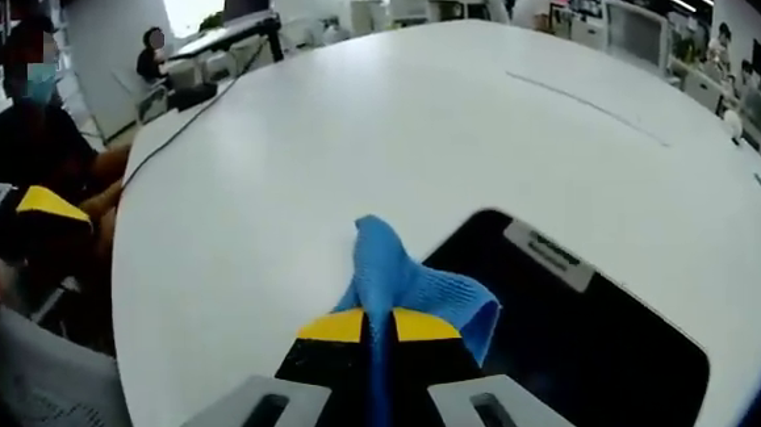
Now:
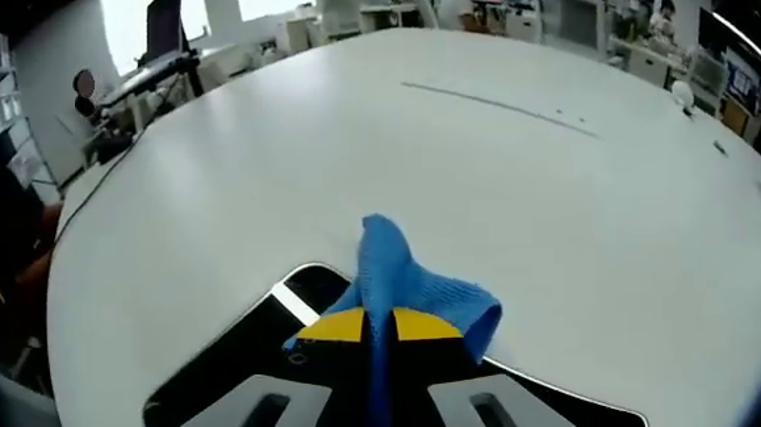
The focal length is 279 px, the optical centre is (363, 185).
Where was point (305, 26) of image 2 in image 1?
[368, 8]
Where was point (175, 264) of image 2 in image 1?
[320, 202]
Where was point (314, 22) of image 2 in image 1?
[380, 5]
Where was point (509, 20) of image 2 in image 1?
[574, 25]
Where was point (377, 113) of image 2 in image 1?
[492, 94]
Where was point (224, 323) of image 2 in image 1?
hidden
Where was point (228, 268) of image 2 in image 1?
[391, 207]
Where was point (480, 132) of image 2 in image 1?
[580, 124]
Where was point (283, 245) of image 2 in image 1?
[446, 190]
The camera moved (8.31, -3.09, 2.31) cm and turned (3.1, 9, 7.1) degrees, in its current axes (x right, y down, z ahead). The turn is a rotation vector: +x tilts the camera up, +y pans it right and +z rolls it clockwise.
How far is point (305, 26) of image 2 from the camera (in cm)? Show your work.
Match in image 1: (368, 8)
Lens distortion: too large to triangulate
Estimated depth ≈ 375.5 cm
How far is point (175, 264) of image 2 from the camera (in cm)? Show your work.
Match in image 1: (320, 202)
Lens distortion: too large to triangulate
Estimated depth ≈ 17.0 cm
